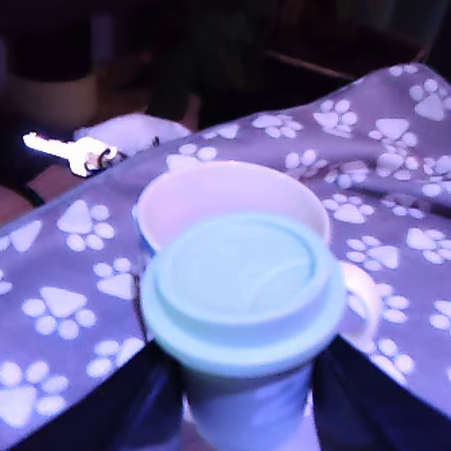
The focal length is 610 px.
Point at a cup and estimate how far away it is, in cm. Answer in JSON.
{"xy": [244, 295], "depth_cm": 10.2}
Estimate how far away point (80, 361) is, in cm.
28.4
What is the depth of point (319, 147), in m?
0.396
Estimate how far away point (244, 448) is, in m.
0.125
